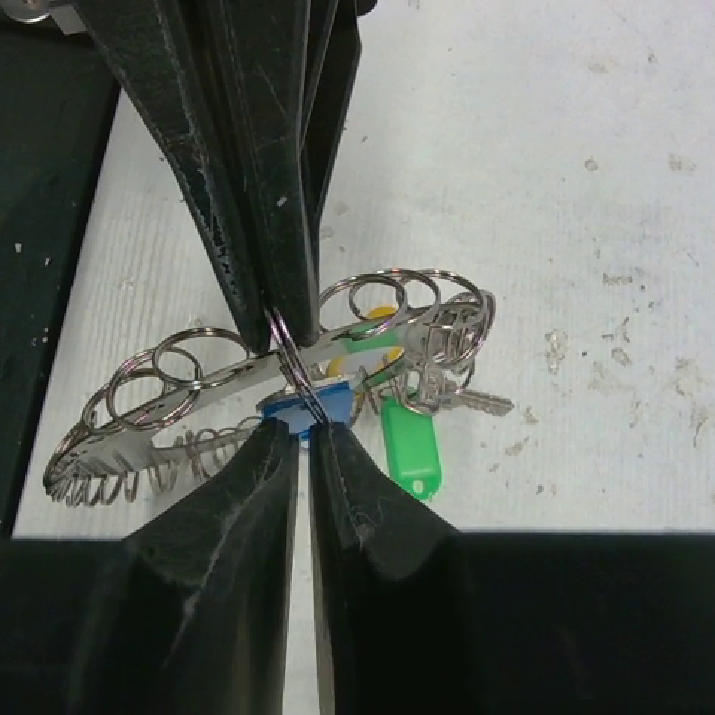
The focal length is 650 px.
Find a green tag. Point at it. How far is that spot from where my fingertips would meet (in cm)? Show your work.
Where the fingertips would meet: at (301, 436), depth ≈ 14.9 cm
Green tag: at (408, 428), depth ≈ 28.8 cm
Forward = object depth - fingertip depth = 28.8 - 14.9 = 13.9 cm
Right of the fingertips ≈ 4.5 cm
Down from the fingertips ≈ 1.4 cm
Straight-line distance = sqrt(forward^2 + right^2 + down^2) = sqrt(13.9^2 + 4.5^2 + 1.4^2) = 14.7 cm
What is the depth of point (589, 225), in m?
0.32
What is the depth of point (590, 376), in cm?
30.3
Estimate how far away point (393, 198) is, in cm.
31.5
